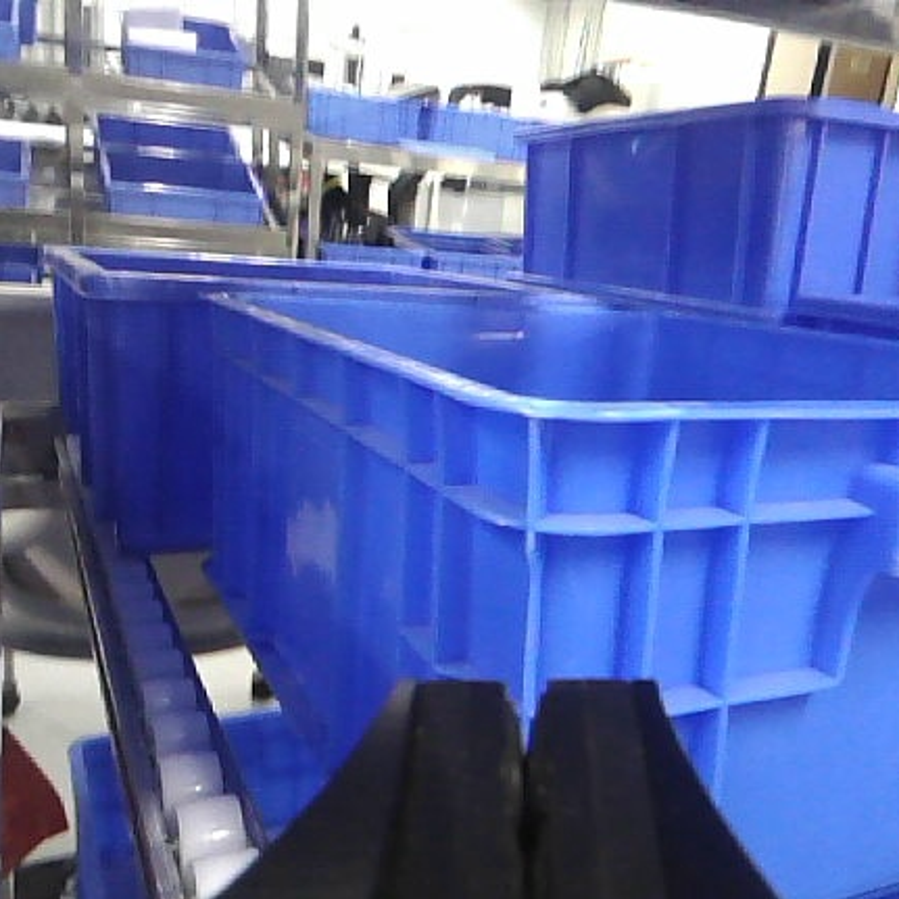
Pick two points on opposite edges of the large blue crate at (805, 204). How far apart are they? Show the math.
Real size ≈ 14.6 cm
Endpoints: (805, 101), (805, 293)
Apparent size = 293 - 101 = 192 px
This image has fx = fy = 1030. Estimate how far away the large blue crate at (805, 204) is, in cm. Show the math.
Distance from the camera = focal length * real size / apparent size = 1030 * 14.6 / 192 = 78.3 cm
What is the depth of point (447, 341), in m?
0.682
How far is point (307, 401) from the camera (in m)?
0.404
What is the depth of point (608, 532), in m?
0.254
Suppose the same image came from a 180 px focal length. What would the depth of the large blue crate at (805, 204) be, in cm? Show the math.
Distance from the camera = focal length * real size / apparent size = 180 * 14.6 / 192 = 13.7 cm
